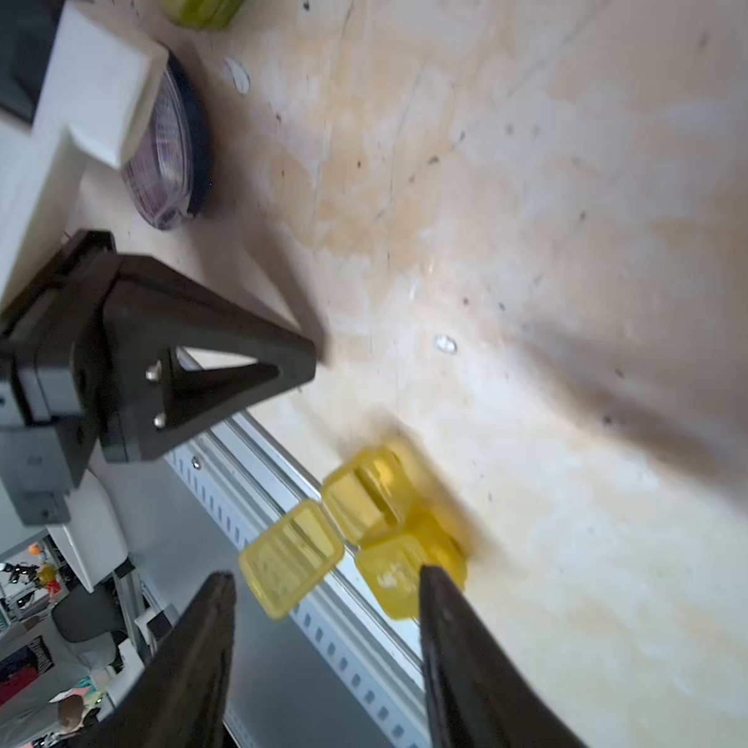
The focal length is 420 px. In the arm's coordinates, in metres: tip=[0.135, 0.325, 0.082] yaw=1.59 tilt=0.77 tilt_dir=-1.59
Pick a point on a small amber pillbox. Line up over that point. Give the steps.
Small amber pillbox: pixel (392, 518)
Spot straight below the gripper: (476, 453)
Gap right in the image ≈ -0.022 m
Gap up in the image ≈ -0.032 m
Image right, in the arm's axes = (cos(yaw), sin(yaw)) = (cos(1.59), sin(1.59)) = (-0.019, 1.000)
Image up, in the arm's axes = (-sin(yaw), cos(yaw)) = (-1.000, -0.019)
Move = gap right × image right + gap up × image up = -0.022 × (-0.019, 1.000) + (-0.032) × (-1.000, -0.019) = (0.032, -0.021) m
Target = tip + move = (0.135, 0.325) + (0.032, -0.021) = (0.167, 0.304) m
Distance to move = √(0.032² + (-0.021)²) = 0.038 m
Lined up before moving (within 0.02 m)? 0.038 ≥ 0.02, so no
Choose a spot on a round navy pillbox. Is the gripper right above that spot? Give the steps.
Round navy pillbox: pixel (172, 163)
Spot straight below the gripper: (476, 453)
Gap right in the image ≈ -0.144 m
Gap up in the image ≈ 0.085 m
Image right, in the arm's axes = (cos(yaw), sin(yaw)) = (cos(1.59), sin(1.59)) = (-0.019, 1.000)
Image up, in the arm's axes = (-sin(yaw), cos(yaw)) = (-1.000, -0.019)
Move = gap right × image right + gap up × image up = -0.144 × (-0.019, 1.000) + 0.085 × (-1.000, -0.019) = (-0.082, -0.146) m
Target = tip + move = (0.135, 0.325) + (-0.082, -0.146) = (0.053, 0.179) m
Distance to move = √((-0.082)² + (-0.146)²) = 0.167 m
Lined up (within 0.02 m)? 0.167 ≥ 0.02, so no
